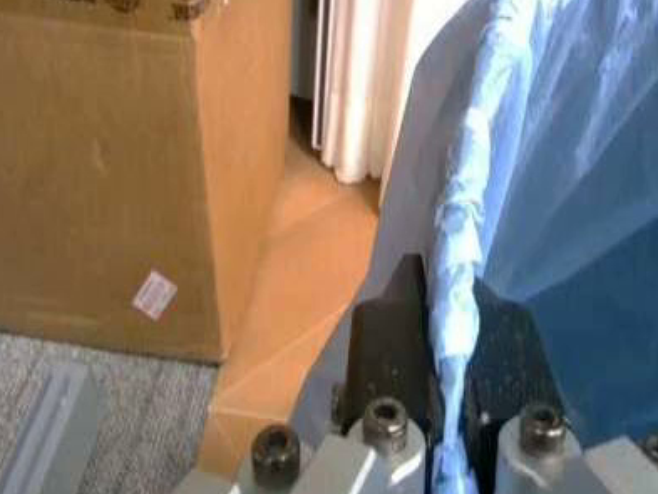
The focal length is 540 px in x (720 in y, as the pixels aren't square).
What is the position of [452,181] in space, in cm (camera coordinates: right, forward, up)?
(2.6, 11.0, 1.0)

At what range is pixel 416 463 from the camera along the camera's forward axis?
0.086 m

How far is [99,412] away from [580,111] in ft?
1.527

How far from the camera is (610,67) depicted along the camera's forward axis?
0.564 ft

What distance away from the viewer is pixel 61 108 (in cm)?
47.4

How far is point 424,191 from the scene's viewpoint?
5.82 inches

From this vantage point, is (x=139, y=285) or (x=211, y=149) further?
(x=139, y=285)

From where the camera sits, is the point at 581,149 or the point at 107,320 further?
the point at 107,320

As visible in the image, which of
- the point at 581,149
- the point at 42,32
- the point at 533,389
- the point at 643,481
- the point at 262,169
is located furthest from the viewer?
the point at 262,169

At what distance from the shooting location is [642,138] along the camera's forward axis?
0.186 metres

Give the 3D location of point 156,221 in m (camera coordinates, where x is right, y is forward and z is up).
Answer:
(-0.158, 0.523, 0.017)

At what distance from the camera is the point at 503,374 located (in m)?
0.098

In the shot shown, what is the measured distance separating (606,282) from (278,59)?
544mm

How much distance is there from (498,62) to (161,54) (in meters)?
0.372

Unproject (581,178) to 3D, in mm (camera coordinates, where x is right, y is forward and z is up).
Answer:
(94, 194, 19)

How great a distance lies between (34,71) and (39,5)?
0.044 meters

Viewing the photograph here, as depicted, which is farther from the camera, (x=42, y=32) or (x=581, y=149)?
(x=42, y=32)

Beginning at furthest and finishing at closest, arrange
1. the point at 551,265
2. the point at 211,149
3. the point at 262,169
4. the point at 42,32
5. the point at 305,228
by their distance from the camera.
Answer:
1. the point at 305,228
2. the point at 262,169
3. the point at 211,149
4. the point at 42,32
5. the point at 551,265

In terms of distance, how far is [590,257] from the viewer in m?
0.214

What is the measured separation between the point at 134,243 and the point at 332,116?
35.4 centimetres

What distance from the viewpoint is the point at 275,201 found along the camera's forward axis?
0.793 m

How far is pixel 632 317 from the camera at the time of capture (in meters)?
0.225

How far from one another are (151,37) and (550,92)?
346mm
